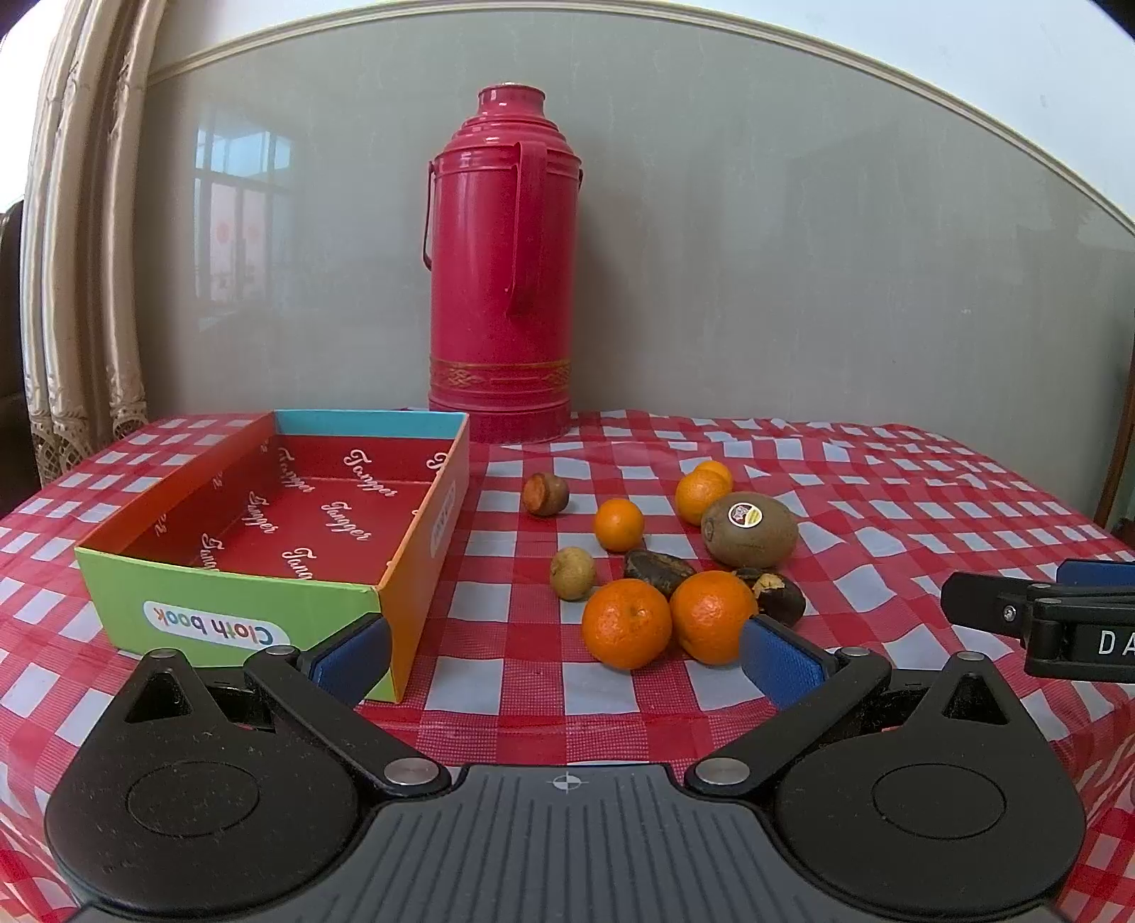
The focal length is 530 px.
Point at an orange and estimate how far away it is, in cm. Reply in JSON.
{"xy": [628, 626], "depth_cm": 20.7}
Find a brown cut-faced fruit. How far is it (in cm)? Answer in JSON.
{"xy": [545, 495], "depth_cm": 34.6}
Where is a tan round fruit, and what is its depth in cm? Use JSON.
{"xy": [573, 569], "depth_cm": 26.3}
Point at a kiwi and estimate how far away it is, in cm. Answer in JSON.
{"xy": [746, 530], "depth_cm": 28.4}
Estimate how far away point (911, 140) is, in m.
0.507
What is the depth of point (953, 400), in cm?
65.3
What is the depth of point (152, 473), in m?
0.383
